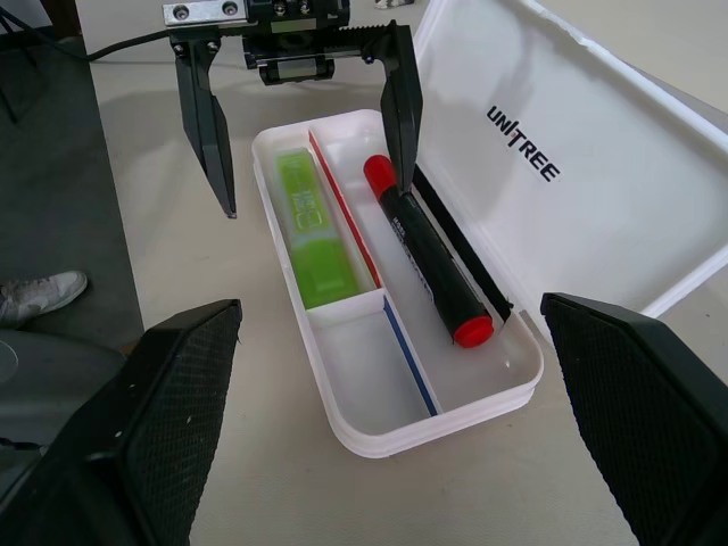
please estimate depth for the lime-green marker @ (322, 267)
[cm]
The camera is 21.2 centimetres from the lime-green marker @ (322, 267).
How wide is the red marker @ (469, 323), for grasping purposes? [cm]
Around 1.7 centimetres, I'd say.
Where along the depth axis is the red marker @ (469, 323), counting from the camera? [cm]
Roughly 18.9 centimetres from the viewpoint.
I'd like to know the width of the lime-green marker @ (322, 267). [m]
Maybe 0.024 metres.
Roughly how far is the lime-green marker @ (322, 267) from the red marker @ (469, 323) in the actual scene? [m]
Looks like 0.071 metres.
